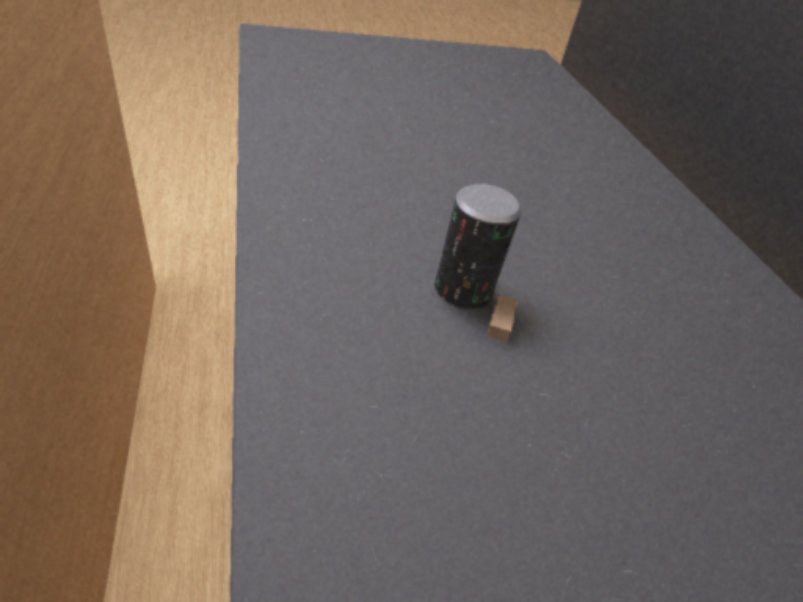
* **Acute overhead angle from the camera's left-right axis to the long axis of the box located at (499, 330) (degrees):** 73
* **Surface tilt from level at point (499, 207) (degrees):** 0
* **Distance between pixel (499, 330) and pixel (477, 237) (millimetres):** 101
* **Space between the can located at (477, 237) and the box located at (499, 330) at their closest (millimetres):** 6
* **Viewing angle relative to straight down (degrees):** 48
